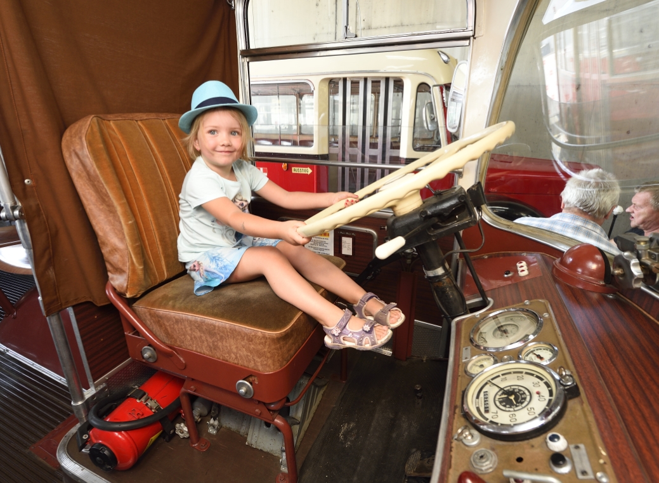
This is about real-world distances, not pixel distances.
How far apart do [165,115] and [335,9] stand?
390 centimetres

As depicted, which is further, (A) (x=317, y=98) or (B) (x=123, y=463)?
(A) (x=317, y=98)

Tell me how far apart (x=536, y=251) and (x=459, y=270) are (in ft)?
1.05

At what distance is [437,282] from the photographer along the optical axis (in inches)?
39.8

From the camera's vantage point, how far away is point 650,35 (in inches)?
41.3

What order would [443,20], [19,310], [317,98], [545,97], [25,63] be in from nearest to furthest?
1. [25,63]
2. [545,97]
3. [19,310]
4. [317,98]
5. [443,20]

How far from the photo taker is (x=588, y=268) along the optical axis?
1.02 m

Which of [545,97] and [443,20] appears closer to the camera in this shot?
[545,97]

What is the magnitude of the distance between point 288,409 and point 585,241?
4.46 feet

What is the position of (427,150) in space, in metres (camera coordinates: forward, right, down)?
(2.50, 0.68, -0.63)

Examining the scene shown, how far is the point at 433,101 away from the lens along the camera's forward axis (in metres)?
2.34

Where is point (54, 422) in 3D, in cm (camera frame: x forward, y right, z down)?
(159, -122, 80)

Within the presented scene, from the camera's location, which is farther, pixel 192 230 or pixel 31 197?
pixel 192 230

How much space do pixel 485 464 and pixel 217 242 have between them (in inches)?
45.1

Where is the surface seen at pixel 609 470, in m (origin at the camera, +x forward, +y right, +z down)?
(0.50, 0.39, 0.32)

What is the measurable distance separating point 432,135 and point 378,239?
0.98 meters

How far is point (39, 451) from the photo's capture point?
145 centimetres

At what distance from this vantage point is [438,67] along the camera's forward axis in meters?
2.49

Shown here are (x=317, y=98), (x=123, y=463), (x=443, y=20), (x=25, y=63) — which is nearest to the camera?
(x=25, y=63)

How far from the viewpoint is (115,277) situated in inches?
50.4

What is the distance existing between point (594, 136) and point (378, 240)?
0.98 m

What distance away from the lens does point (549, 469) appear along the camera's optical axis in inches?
20.9

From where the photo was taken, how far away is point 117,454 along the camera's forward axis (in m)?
1.27
